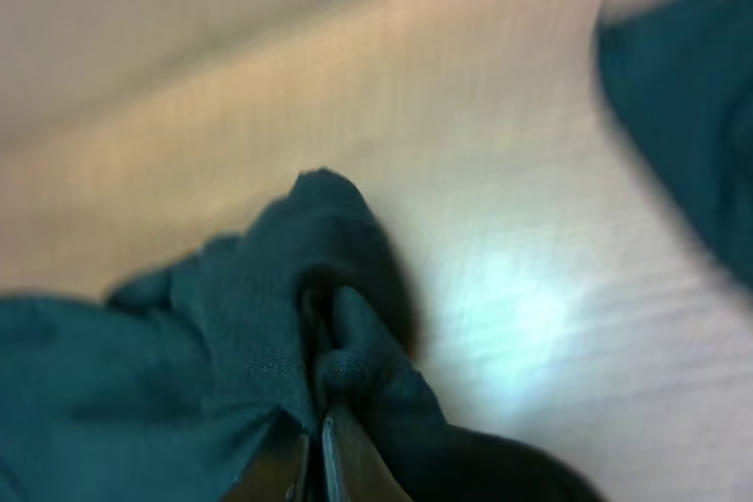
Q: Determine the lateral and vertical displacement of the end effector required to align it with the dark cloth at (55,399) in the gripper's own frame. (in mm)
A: 173 millimetres to the left, 143 millimetres down
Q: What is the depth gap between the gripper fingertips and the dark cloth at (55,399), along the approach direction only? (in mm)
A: 156 millimetres
